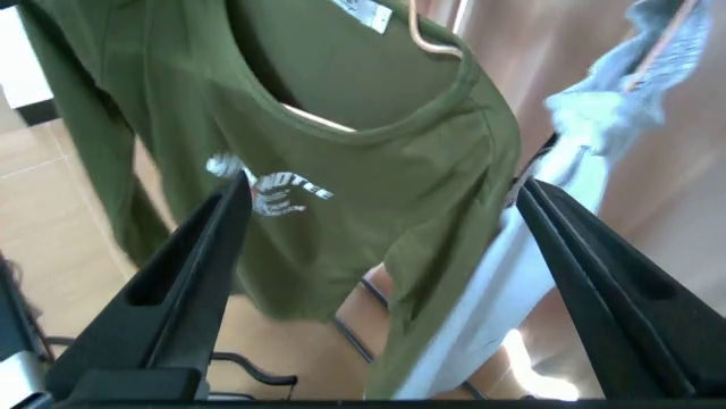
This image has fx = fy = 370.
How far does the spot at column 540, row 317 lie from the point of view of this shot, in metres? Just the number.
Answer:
0.970
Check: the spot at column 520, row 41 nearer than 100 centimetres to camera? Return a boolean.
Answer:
True
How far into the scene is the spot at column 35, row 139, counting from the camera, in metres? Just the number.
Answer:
1.528
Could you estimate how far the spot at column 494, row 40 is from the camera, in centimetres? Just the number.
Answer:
67.6
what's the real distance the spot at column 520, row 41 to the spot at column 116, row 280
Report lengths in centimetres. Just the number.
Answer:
129.4
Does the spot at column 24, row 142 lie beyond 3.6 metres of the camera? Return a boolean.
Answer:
False
